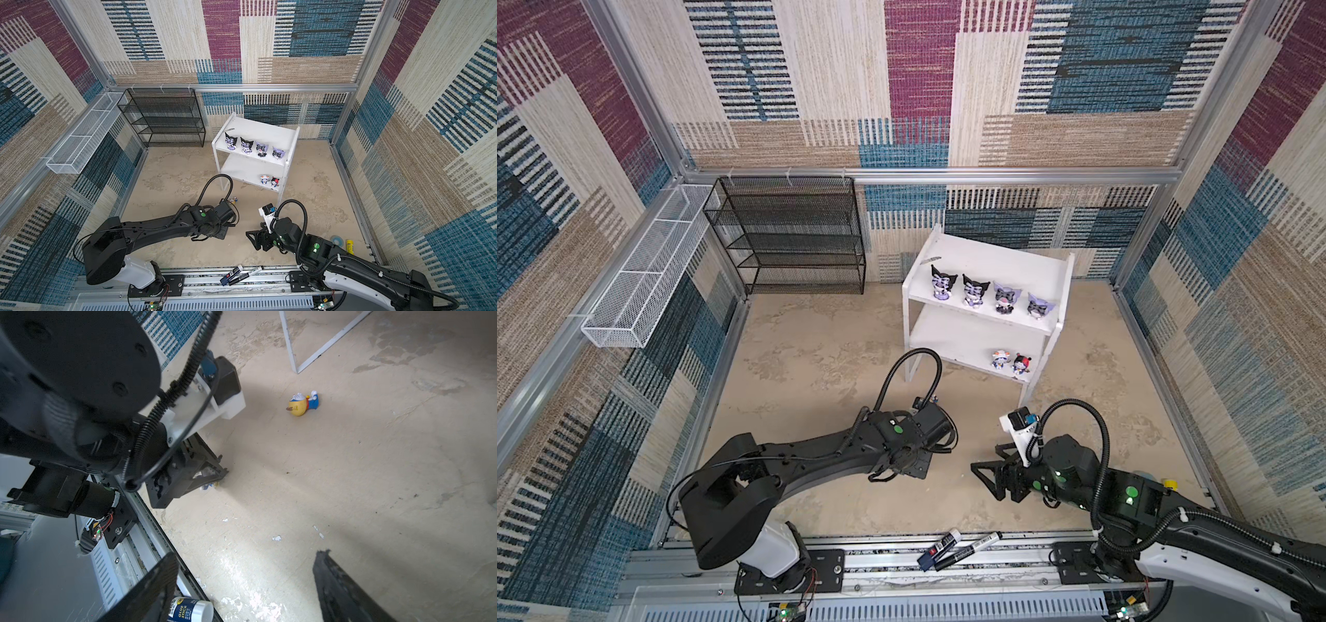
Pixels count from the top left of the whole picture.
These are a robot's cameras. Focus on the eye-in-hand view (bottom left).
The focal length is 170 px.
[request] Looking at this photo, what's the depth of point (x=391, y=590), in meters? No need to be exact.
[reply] 0.16 meters
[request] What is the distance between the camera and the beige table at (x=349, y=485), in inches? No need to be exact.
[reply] 8 inches
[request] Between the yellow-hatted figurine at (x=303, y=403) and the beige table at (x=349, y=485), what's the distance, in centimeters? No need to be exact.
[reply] 12 centimeters
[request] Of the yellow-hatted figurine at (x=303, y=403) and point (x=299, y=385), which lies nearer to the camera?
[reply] The yellow-hatted figurine at (x=303, y=403)
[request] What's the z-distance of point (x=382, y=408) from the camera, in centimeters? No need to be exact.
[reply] 23 centimeters
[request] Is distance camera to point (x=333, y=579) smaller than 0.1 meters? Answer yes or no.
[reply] Yes
